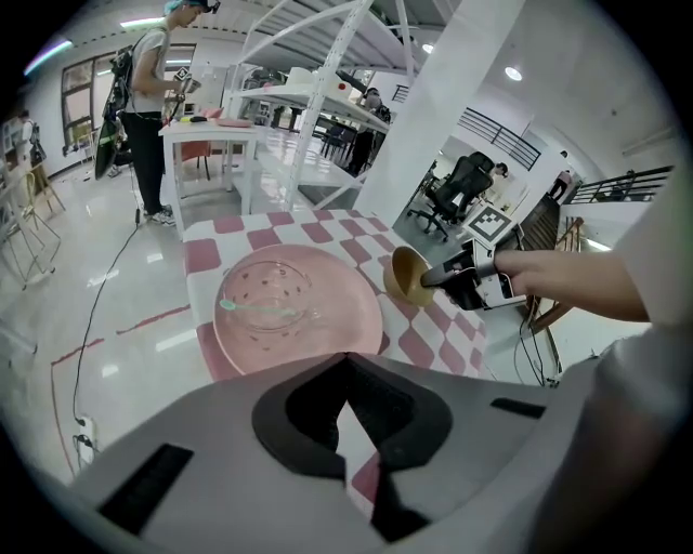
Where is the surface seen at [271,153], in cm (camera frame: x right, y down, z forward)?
(-49.6, -83.9, 91.4)

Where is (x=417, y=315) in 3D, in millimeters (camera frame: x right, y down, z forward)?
(170, 94, 352)

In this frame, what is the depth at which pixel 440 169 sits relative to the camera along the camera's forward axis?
14.273 ft

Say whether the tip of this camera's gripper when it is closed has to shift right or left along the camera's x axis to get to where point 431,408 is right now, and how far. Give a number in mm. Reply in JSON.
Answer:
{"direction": "right", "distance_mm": 22}

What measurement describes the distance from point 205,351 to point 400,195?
1.077m

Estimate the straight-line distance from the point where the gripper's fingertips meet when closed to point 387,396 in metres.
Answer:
0.048

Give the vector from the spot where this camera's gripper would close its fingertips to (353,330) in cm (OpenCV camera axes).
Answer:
(0.8, 3.9, 15.1)

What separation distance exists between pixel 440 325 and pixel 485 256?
0.222 metres

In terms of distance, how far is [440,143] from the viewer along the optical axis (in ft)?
2.263

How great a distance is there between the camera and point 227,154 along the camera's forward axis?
118.6 cm

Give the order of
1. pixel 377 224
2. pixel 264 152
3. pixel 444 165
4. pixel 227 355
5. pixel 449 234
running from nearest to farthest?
pixel 227 355 → pixel 377 224 → pixel 264 152 → pixel 449 234 → pixel 444 165

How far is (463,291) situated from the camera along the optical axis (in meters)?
0.256

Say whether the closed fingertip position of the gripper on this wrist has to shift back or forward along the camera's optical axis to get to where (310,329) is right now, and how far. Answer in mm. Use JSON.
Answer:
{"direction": "forward", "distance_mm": 130}

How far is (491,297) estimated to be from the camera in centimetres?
19.8

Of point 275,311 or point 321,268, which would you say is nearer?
point 275,311

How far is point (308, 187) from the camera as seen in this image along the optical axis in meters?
1.578

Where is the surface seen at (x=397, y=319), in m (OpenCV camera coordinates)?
(0.113, 0.093, 0.323)

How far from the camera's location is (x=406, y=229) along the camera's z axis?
1.869 metres

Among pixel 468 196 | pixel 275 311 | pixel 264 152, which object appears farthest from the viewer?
pixel 468 196

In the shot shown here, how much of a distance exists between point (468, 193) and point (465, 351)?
6.608ft

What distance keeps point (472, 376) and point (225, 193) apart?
2.270 metres

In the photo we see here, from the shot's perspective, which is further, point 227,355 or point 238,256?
point 238,256

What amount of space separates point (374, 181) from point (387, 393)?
101.3 cm

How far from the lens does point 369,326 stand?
0.262m

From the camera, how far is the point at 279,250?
28.3 centimetres

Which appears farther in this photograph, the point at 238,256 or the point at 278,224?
the point at 278,224

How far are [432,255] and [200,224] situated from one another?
1.932 meters
